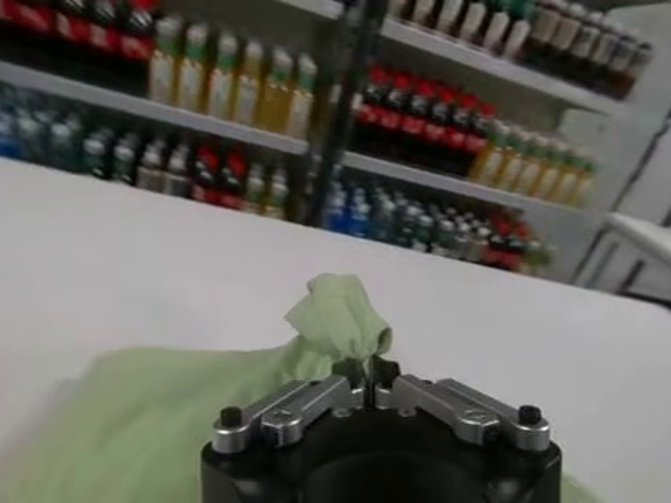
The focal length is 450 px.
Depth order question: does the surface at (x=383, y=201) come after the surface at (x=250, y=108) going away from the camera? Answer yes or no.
yes
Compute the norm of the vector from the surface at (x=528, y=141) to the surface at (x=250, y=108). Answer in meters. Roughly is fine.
0.9
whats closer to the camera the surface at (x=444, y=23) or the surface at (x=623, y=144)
surface at (x=444, y=23)
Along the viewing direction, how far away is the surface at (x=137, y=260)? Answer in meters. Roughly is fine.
0.4
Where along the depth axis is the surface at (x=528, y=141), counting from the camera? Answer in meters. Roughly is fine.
1.4
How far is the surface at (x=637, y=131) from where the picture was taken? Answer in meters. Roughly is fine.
1.4
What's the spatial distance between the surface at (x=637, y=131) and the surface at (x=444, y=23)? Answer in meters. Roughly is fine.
0.7
